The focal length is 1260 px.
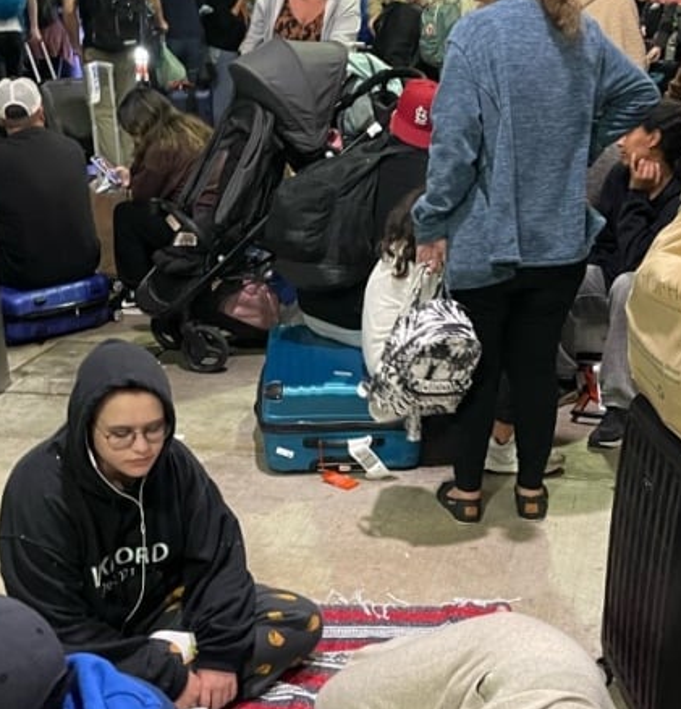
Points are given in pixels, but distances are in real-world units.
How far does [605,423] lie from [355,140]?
1.43 m

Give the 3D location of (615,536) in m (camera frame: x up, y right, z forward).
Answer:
(-0.42, 0.64, 2.87)

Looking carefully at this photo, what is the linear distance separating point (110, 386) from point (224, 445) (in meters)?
2.06

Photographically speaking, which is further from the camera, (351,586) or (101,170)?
(101,170)

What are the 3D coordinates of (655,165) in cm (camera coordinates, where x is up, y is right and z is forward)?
(64, 108, 431)

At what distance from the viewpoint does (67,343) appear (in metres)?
5.90

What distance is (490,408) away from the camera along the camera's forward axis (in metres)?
3.79

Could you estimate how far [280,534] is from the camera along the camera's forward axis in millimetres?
3856

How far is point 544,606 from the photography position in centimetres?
336

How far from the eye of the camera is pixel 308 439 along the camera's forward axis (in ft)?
14.0

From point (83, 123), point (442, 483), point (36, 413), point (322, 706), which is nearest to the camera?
point (322, 706)

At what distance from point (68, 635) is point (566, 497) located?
1.87 metres

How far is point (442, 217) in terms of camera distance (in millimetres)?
3569

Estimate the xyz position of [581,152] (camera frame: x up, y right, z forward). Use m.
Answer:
(0.56, 0.68, 3.54)

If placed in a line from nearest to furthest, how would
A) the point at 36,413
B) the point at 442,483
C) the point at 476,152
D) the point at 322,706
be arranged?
the point at 322,706 < the point at 476,152 < the point at 442,483 < the point at 36,413

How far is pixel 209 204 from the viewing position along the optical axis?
17.6 feet

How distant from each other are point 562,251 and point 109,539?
154 cm

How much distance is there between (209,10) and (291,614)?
7073 millimetres

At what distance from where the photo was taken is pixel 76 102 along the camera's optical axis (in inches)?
320

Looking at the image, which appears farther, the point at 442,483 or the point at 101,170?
the point at 101,170

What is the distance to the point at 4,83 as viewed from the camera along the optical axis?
597 centimetres

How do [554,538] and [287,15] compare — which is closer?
[554,538]

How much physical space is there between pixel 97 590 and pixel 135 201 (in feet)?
10.1
